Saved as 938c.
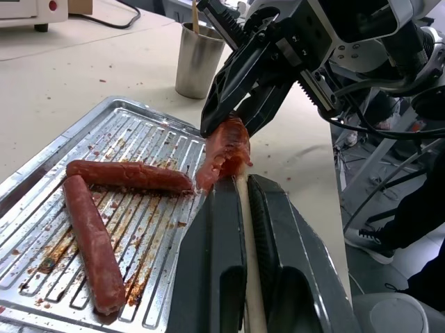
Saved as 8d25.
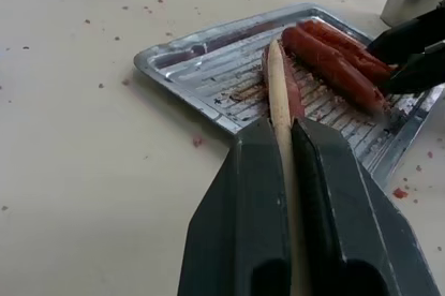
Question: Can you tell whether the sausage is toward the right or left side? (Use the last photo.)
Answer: right

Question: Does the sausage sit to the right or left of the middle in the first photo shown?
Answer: left

